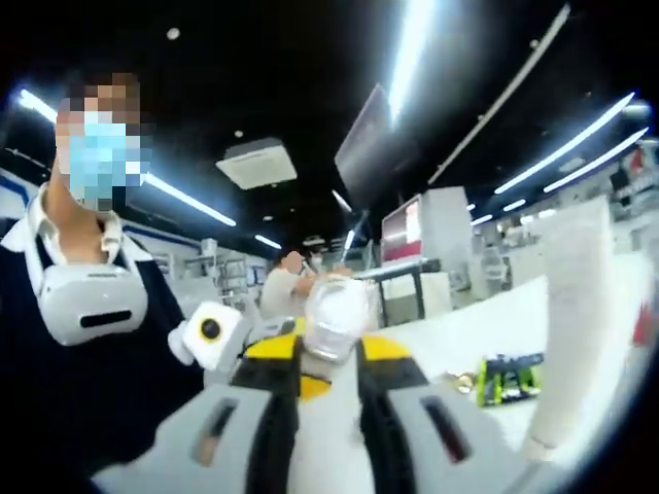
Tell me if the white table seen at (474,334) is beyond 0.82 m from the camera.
No

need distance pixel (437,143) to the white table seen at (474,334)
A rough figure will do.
roughly 3.5 m

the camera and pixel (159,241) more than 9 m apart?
No

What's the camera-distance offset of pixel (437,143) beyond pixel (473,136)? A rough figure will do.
Around 0.4 m, I think.

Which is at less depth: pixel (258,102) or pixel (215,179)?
The closer one is pixel (258,102).

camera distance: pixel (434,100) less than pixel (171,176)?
Yes

